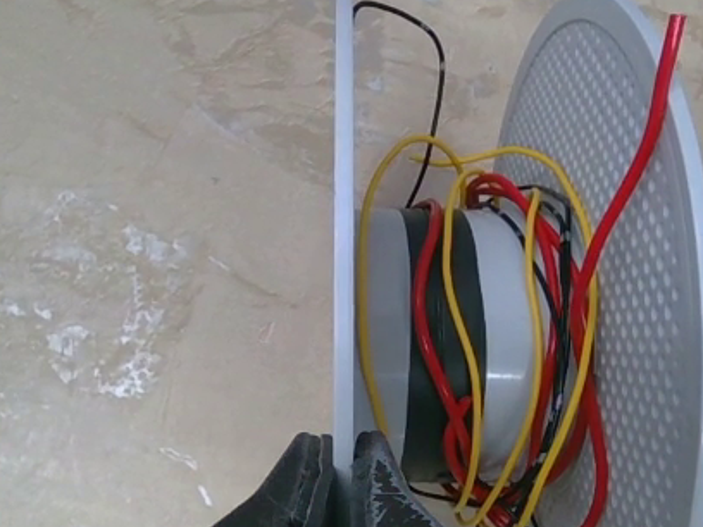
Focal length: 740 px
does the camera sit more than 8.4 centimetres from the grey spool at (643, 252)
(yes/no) yes
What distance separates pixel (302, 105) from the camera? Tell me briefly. Pixel (302, 105) has a depth from the camera of 35.2 centimetres.
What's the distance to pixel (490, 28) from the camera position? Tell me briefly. Along the camera's viewing axis, pixel (490, 28) is 36.9 centimetres out.
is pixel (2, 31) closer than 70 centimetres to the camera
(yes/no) yes
